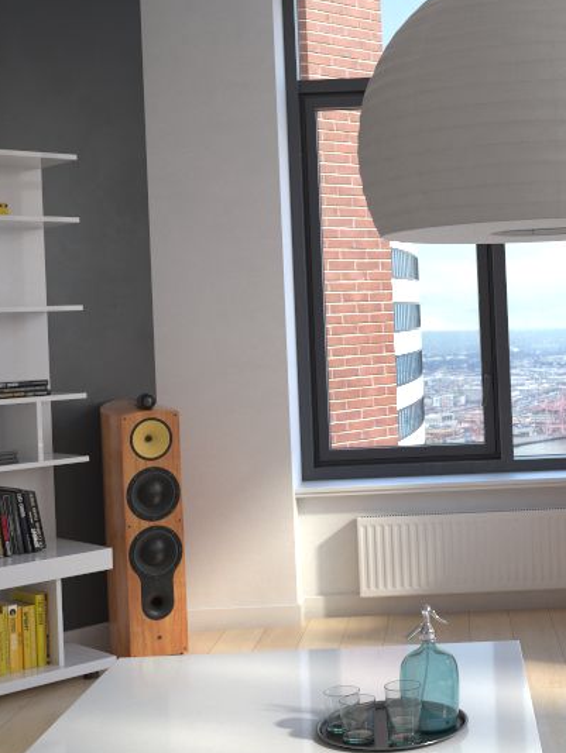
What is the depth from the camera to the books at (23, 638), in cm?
479.0
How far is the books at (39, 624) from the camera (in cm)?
483.6
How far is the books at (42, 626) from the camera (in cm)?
486.2
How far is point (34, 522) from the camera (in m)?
4.899
